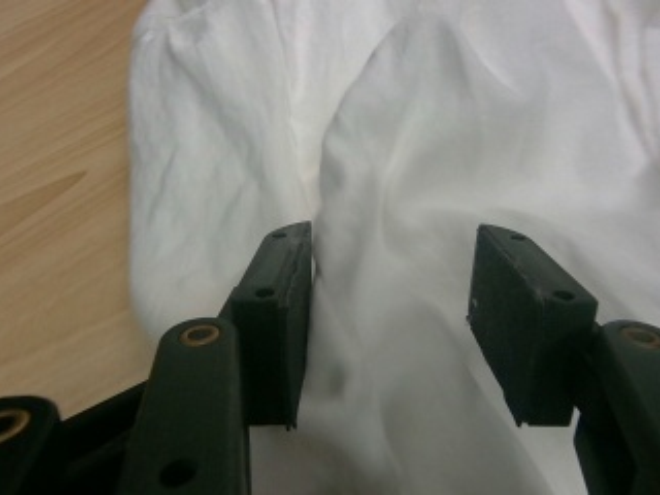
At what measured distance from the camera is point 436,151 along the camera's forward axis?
5.00 inches

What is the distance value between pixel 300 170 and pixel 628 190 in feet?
0.304

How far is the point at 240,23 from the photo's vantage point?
6.28 inches

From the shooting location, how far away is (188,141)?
14.2cm

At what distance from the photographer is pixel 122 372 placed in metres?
0.141

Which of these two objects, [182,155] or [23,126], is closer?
[182,155]

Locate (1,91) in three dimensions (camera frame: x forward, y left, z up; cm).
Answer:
(20.6, 14.7, 7.0)

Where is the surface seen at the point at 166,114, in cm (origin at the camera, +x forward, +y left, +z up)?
(14.8, 5.3, 4.3)

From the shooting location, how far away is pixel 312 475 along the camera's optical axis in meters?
0.095

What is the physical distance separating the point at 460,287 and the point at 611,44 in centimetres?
11.3

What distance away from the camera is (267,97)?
0.466ft

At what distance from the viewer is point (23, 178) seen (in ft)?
0.596

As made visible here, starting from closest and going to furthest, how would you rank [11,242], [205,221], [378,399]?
[378,399] < [205,221] < [11,242]

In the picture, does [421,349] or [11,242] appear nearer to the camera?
[421,349]

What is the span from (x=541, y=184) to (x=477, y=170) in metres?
0.018

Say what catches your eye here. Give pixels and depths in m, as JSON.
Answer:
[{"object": "white garment", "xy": [493, 133], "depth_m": 0.129}, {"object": "wooden table", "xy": [9, 176], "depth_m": 0.184}]

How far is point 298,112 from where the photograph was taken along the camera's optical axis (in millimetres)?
142

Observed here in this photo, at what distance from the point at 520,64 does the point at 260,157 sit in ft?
0.296
